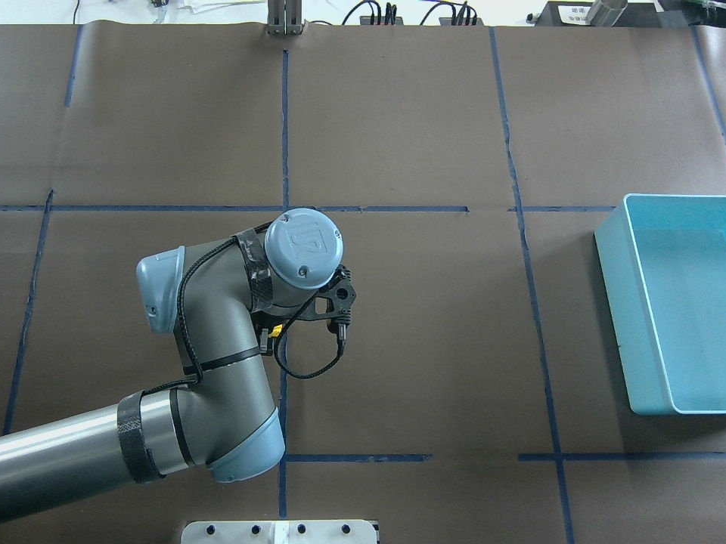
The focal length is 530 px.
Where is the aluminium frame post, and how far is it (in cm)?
(276, 13), 98.4 cm
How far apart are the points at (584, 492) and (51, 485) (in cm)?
69.0
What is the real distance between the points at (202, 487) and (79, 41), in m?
0.85
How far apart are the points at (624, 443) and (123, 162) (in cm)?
91.2
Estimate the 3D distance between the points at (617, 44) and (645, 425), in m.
0.72
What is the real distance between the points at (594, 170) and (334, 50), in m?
0.53
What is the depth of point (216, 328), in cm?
48.0
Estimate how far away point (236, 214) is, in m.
0.89
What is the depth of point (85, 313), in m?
0.83
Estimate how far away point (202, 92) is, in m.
0.98
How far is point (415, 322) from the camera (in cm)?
83.0
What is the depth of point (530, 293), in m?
0.85
